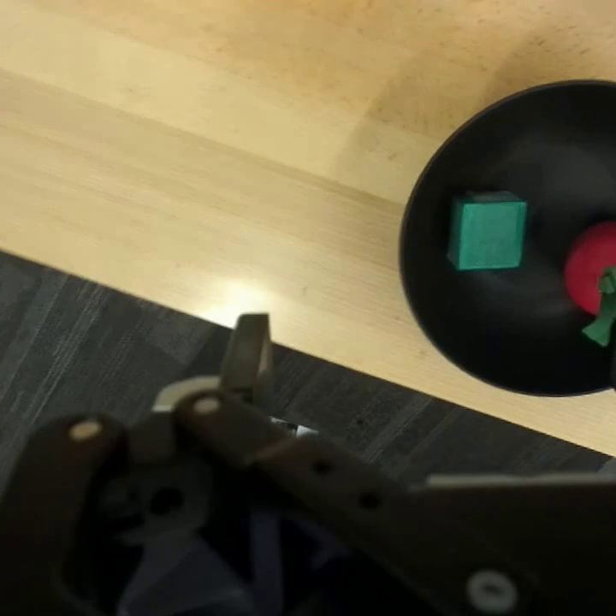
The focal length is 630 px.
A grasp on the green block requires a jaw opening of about 4.3 cm.
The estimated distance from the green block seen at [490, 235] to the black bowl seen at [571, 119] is 7.7 cm.
